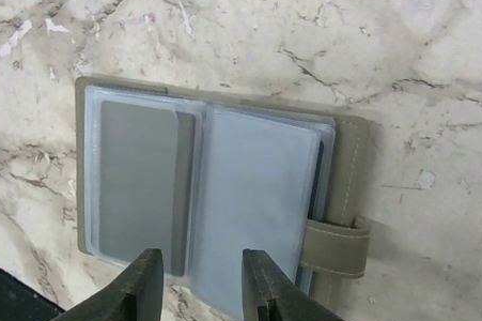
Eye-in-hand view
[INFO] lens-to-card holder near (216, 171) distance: 8 in.
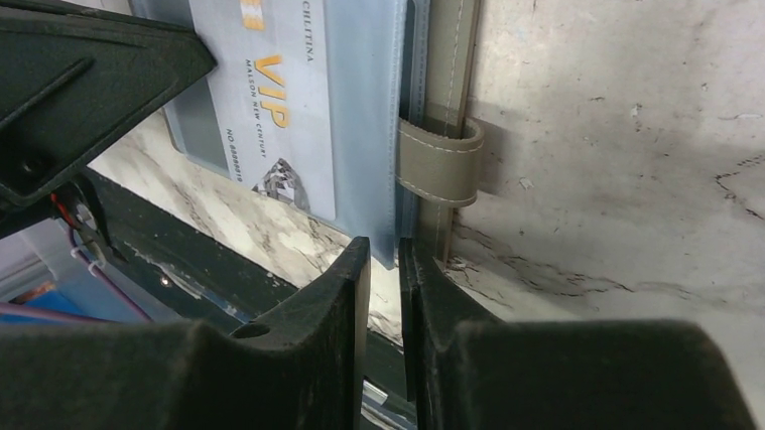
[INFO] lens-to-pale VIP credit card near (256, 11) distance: 5 in.
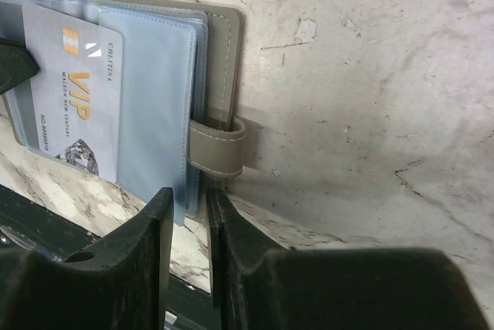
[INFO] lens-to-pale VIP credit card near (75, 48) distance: 6 in.
